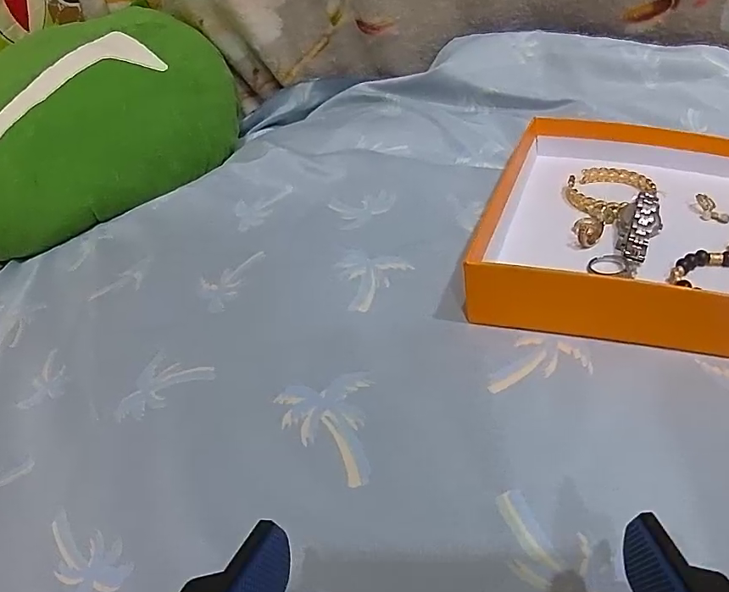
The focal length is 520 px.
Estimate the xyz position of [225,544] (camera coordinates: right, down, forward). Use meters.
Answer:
(-0.048, 0.077, 0.150)

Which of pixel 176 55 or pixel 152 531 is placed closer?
pixel 152 531

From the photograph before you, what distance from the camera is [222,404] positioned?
0.676 feet

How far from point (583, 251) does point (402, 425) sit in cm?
14.1

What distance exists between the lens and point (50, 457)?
19.8 centimetres

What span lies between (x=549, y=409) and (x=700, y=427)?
5.6cm

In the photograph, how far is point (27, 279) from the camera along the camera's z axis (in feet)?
1.218

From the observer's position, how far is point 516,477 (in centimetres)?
15.1

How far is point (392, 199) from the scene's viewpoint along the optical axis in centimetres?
33.4

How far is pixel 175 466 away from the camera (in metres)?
0.182

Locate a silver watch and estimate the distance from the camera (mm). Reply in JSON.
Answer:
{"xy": [642, 227], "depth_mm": 239}

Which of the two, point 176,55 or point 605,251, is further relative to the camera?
point 176,55

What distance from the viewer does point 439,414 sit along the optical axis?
0.180 meters

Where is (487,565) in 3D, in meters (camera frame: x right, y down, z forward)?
(0.033, 0.075, 0.128)

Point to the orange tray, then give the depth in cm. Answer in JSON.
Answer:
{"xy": [674, 320], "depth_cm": 17.6}

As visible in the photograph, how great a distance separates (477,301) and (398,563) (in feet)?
0.373

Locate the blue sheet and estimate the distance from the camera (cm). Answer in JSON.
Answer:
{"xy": [284, 340], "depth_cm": 23.5}

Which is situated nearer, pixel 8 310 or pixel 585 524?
pixel 585 524

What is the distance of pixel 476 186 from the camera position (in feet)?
1.083

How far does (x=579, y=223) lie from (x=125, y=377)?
0.248 meters
